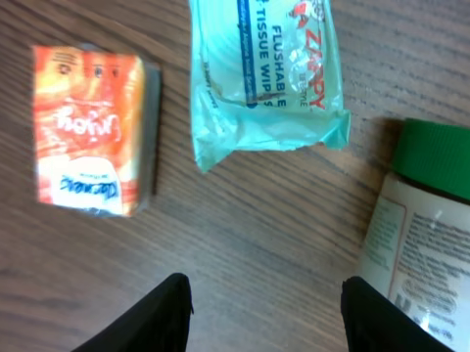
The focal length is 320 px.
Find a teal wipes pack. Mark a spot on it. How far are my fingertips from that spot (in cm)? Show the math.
Where the fingertips would meet: at (268, 291), depth: about 9.5 cm
Teal wipes pack: at (266, 97), depth: about 13.6 cm
Ahead = object depth - fingertip depth = 13.6 - 9.5 = 4.1 cm
Right of the fingertips: about -0.1 cm
Down from the fingertips: about -6.8 cm
Distance = sqrt(ahead^2 + right^2 + down^2) = sqrt(4.1^2 + (-0.1)^2 + (-6.8)^2) = 7.9 cm
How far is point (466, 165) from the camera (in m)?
0.104
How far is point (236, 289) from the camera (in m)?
0.187
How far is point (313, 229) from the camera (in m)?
0.175
